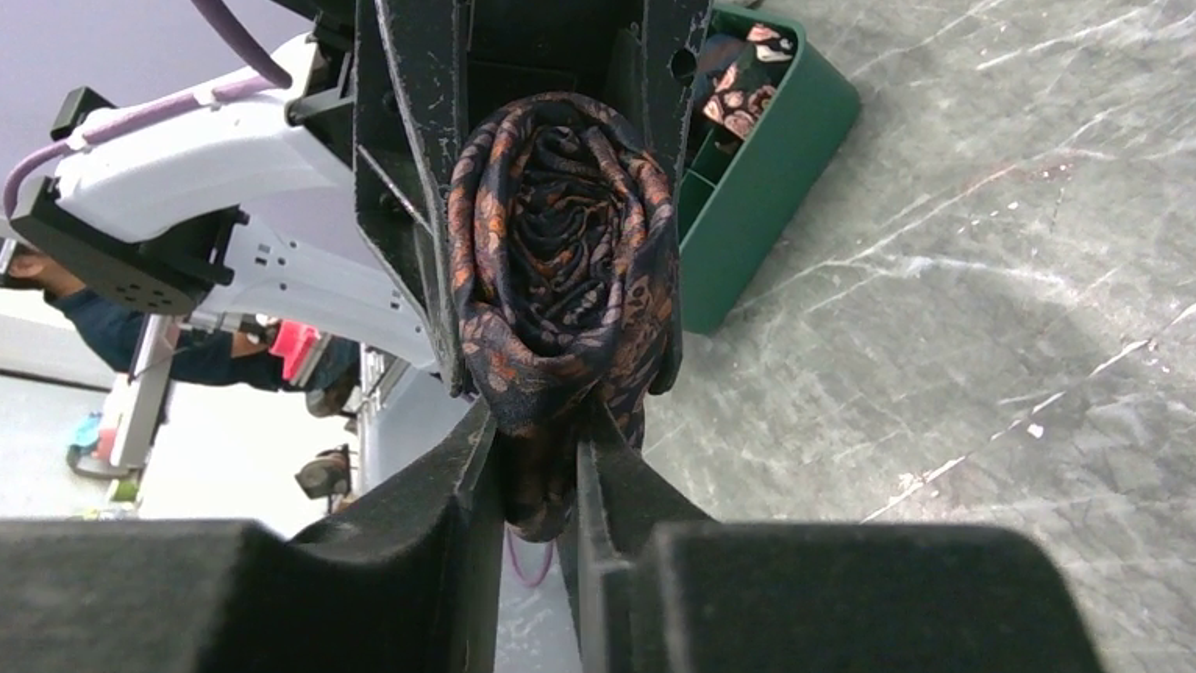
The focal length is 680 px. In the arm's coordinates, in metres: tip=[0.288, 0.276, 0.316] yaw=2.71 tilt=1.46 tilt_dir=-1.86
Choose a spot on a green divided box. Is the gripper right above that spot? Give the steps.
Green divided box: at (745, 189)
Spot straight below the gripper: (1088, 560)
Gap right in the picture ≈ -0.103 m
Gap up in the picture ≈ 0.255 m
Picture right, in the arm's axes = (cos(yaw), sin(yaw)) = (cos(2.71), sin(2.71)) = (-0.908, 0.418)
Picture up, in the arm's axes = (-sin(yaw), cos(yaw)) = (-0.418, -0.908)
Move = gap right * picture right + gap up * picture up = -0.103 * (-0.908, 0.418) + 0.255 * (-0.418, -0.908) = (-0.013, -0.275) m
New position = tip + move = (0.288, 0.276) + (-0.013, -0.275) = (0.275, 0.001) m
Distance to move = sqrt((-0.013)^2 + (-0.275)^2) = 0.275 m
Lined up (within 0.02 m)? 0.275 >= 0.02, so no
